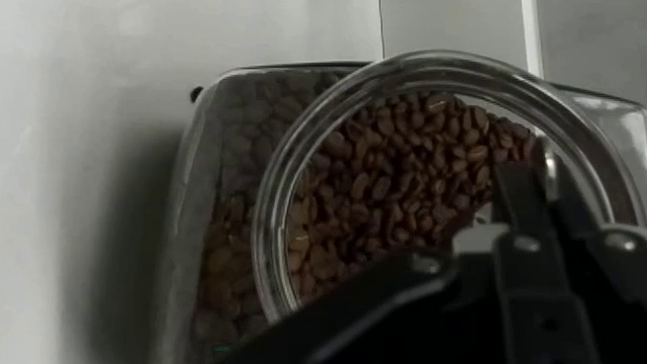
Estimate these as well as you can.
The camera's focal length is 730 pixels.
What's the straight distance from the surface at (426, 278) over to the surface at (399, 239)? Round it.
Roughly 19 centimeters
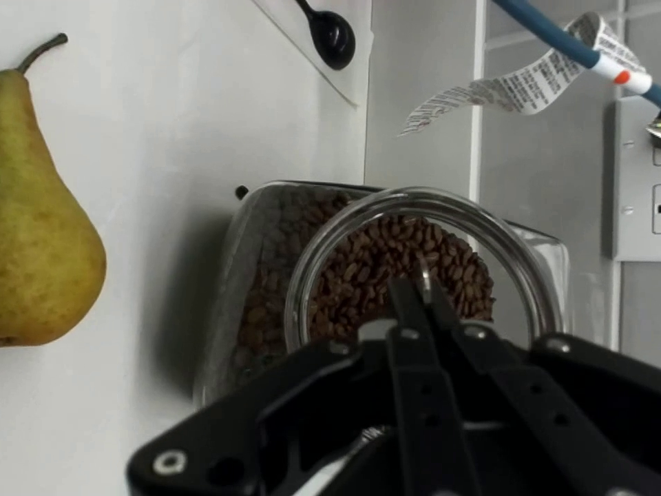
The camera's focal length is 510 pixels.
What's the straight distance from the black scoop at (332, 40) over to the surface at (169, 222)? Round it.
Roughly 22 centimeters
